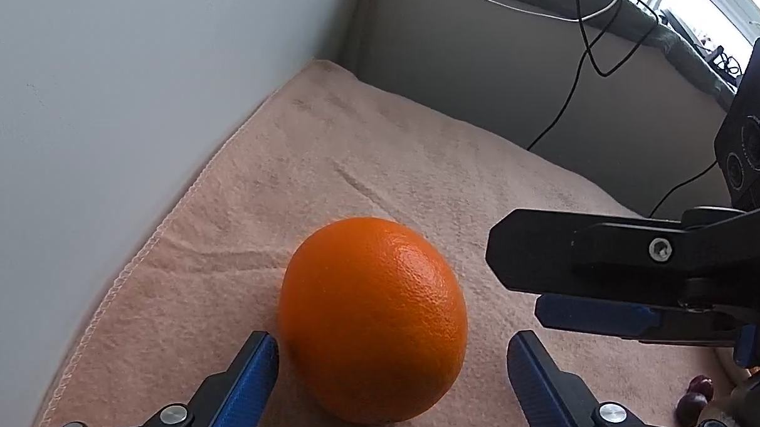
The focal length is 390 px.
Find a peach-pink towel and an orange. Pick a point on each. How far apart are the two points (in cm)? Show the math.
Peach-pink towel: pixel (338, 170), depth ≈ 22.3 cm
Orange: pixel (373, 320), depth ≈ 10.3 cm
Offset in the image plane ≈ 6.7 cm
Depth offset = 22.3 − 10.3 = 12.0 cm
Straight-line distance = √(offset in the image plane² + depth offset²) = √(6.7² + 12.0²) = 13.7 cm
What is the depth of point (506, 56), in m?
0.404
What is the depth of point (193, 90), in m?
0.135
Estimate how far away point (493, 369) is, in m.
0.167
